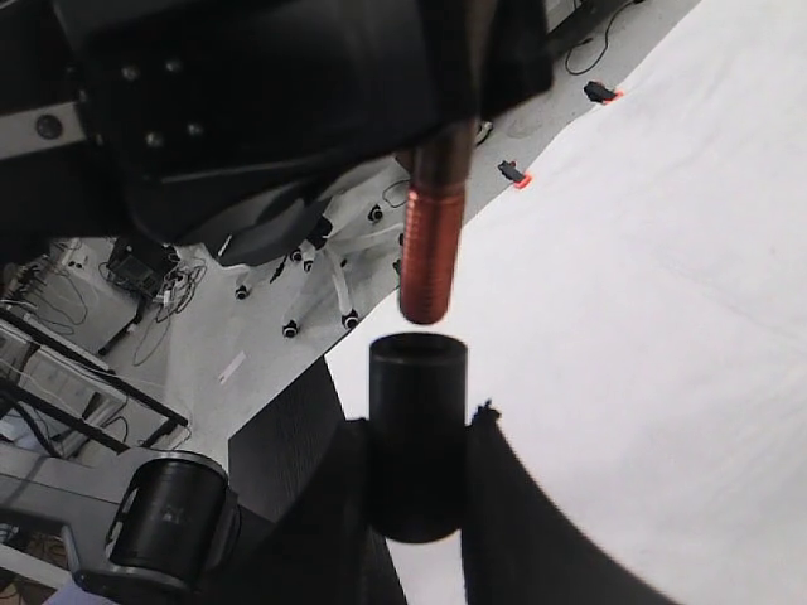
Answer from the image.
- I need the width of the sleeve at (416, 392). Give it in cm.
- 1.7 cm
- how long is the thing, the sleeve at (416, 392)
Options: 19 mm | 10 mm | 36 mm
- 36 mm
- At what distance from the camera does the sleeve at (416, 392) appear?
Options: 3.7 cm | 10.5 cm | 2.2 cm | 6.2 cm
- 10.5 cm
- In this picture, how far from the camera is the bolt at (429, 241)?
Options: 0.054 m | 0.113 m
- 0.113 m
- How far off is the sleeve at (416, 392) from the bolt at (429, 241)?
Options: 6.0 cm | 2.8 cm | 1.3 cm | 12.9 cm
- 2.8 cm
